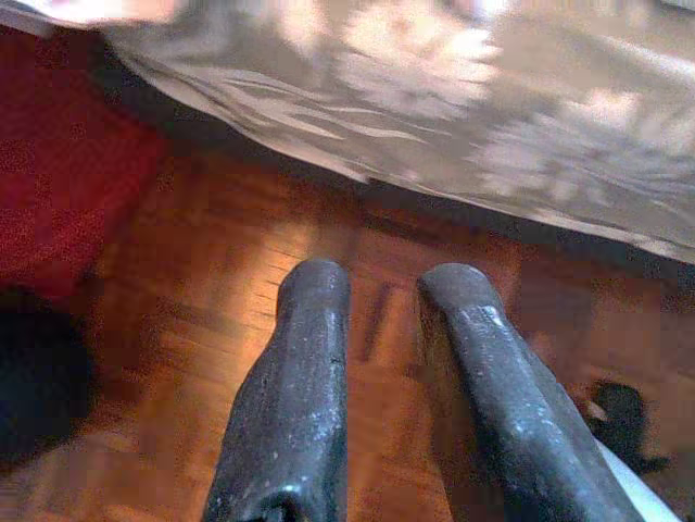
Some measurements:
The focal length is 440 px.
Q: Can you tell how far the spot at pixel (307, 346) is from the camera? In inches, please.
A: Roughly 2.6 inches.
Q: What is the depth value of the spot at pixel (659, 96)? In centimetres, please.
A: Estimated at 26.8 centimetres.
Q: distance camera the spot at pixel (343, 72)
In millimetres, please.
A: Depth: 300 millimetres.
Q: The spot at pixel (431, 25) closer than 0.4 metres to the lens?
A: yes
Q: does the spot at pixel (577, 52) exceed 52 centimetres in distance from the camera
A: no
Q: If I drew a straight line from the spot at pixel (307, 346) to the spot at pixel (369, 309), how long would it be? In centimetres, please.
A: It's about 61.3 centimetres.
